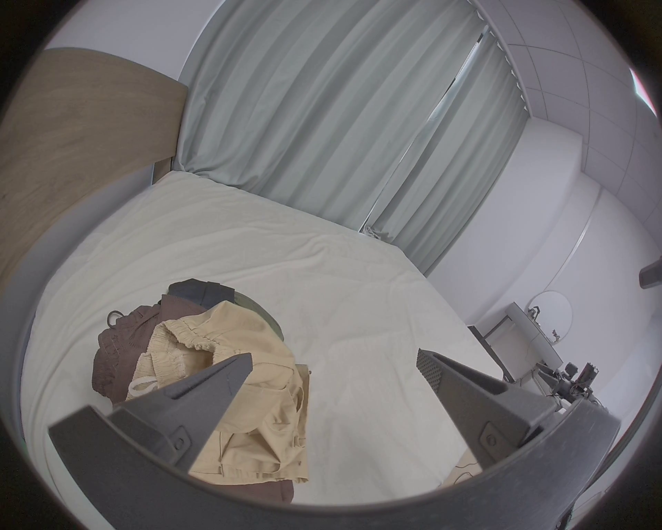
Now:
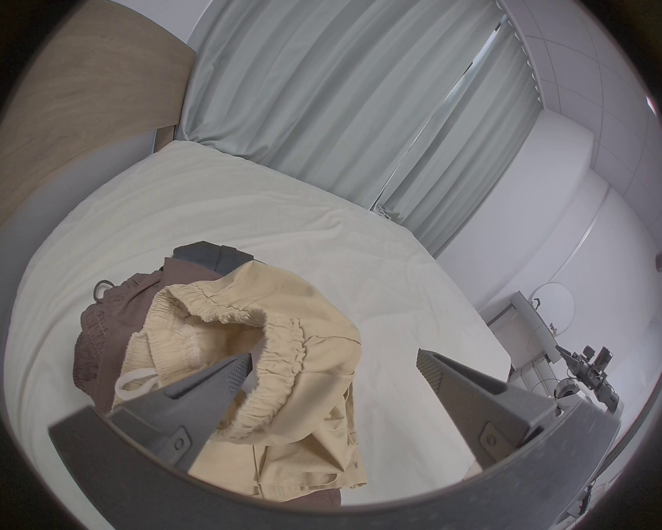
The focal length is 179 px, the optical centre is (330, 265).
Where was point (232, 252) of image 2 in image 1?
[216, 287]
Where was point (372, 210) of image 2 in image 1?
[362, 231]
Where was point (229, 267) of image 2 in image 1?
[211, 302]
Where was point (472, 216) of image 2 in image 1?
[464, 230]
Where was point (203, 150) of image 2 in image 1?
[198, 181]
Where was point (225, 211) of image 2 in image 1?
[214, 246]
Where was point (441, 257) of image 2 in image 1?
[433, 274]
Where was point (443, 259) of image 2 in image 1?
[435, 275]
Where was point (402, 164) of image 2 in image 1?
[388, 185]
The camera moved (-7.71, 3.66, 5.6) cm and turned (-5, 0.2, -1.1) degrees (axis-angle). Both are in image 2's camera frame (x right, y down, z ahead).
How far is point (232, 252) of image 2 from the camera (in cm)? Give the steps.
Same point in image 1: (216, 287)
Lens distortion: too large to triangulate
Depth ≈ 29.5 cm
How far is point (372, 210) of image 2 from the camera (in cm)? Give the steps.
Same point in image 1: (362, 231)
Lens distortion: small
With the camera's turn undone = (362, 231) rotated by (5, -0.2, 1.1) degrees = (363, 215)
Shift in x = 363 − 372 = -9 px, too small to triangulate
Depth ≈ 146.3 cm
